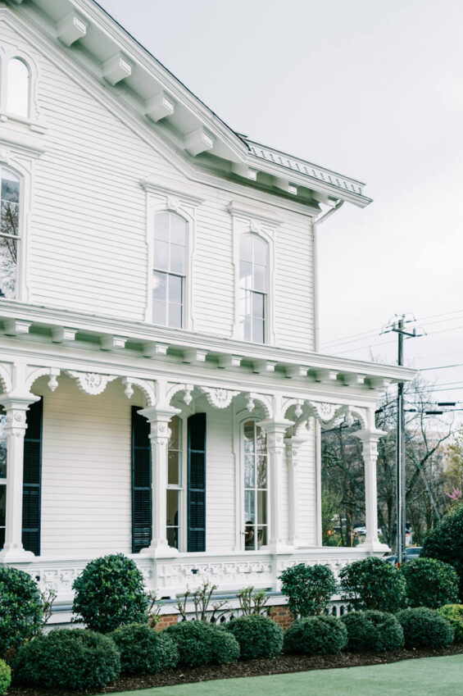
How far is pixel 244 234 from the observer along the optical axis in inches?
686

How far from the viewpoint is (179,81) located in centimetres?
1607

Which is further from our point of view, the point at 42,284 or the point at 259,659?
the point at 42,284

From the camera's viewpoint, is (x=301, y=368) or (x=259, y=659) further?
(x=301, y=368)

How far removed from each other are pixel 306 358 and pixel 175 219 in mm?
3636

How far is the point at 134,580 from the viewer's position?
38.5 ft

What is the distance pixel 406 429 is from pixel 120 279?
125ft

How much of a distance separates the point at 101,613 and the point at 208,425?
5468 millimetres

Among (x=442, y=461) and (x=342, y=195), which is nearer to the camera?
(x=342, y=195)

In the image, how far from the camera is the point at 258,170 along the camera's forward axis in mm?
17299

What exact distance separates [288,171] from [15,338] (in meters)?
7.54

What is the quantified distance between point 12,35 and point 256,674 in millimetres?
10642

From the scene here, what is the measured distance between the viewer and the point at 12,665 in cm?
991

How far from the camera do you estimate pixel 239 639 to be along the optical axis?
11538mm

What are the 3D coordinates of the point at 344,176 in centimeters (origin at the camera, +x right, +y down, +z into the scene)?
(239, -362, 1872)

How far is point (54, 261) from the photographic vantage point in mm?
14570

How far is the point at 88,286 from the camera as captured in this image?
49.0 ft

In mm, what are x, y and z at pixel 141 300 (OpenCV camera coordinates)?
(-1571, -829, 15557)

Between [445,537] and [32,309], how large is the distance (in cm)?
980

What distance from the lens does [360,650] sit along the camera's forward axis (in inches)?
490

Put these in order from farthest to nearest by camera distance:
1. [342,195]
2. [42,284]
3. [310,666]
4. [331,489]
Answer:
1. [331,489]
2. [342,195]
3. [42,284]
4. [310,666]

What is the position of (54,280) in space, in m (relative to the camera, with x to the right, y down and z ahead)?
(-2.87, -1.09, 14.50)

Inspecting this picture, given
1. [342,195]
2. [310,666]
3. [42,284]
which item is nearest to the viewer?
[310,666]
